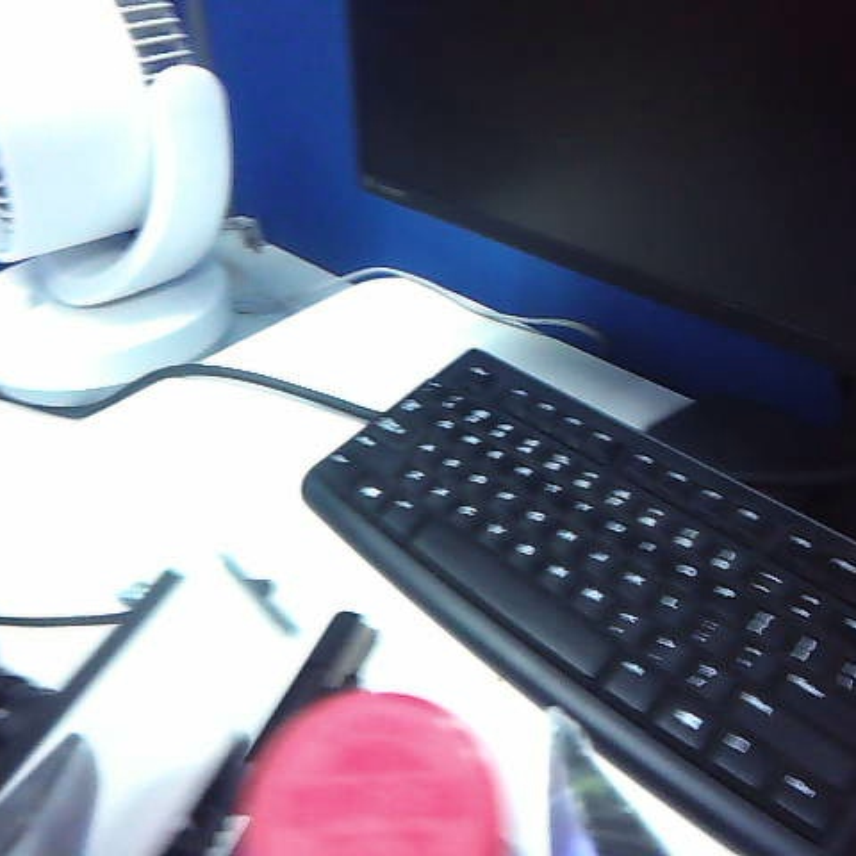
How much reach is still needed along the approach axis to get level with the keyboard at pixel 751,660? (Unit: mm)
Along where the gripper points, the separation between its tips and the keyboard at pixel 751,660 is 180 mm.

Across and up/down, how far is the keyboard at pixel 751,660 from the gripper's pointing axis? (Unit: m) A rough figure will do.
To line the gripper up with the keyboard at pixel 751,660 in its own frame, it should move 0.15 m right and 0.18 m down.

